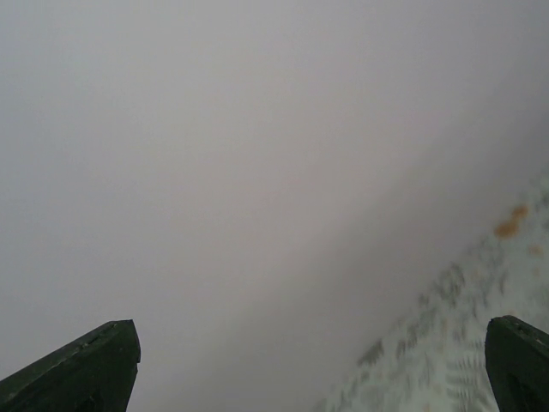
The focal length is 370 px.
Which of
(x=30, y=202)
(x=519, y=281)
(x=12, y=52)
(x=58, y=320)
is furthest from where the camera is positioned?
(x=519, y=281)

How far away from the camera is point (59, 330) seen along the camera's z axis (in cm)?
47.9

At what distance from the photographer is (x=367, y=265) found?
578 millimetres

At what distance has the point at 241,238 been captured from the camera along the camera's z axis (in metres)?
0.510

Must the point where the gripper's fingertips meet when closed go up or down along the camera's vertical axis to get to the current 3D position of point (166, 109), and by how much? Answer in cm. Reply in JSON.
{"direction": "up", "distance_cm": 14.7}

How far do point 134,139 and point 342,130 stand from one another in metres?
0.265

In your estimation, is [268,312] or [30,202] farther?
[268,312]

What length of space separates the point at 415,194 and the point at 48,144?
1.611 ft

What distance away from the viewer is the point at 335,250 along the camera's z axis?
1.823 feet

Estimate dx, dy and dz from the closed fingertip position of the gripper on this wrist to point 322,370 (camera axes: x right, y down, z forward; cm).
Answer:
(7.2, 23.9, 51.7)

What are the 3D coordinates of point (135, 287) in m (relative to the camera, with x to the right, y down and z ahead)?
(-0.177, 0.105, 0.490)

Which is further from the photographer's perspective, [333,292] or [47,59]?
[333,292]

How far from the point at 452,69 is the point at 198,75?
1.188ft

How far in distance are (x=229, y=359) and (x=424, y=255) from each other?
0.352 m

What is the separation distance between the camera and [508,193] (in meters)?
0.619

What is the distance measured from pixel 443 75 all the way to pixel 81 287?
56.5 cm

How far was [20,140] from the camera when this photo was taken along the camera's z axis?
0.413 metres

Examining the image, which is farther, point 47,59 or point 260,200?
point 260,200

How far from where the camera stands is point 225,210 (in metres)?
0.494

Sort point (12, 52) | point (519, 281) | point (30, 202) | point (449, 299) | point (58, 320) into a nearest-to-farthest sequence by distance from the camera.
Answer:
1. point (12, 52)
2. point (30, 202)
3. point (58, 320)
4. point (519, 281)
5. point (449, 299)

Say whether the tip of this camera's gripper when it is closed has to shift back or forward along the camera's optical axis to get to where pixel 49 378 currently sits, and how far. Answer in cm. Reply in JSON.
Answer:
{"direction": "back", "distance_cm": 2.6}

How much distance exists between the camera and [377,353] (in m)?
0.608

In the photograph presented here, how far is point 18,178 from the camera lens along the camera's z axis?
0.423m

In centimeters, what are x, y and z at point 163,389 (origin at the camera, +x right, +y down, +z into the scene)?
(-15.7, 26.1, 53.9)

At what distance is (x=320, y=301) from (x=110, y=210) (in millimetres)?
324

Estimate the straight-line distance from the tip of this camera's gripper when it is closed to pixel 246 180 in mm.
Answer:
404

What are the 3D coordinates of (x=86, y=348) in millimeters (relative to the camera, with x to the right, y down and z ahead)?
(-38, 29, 79)
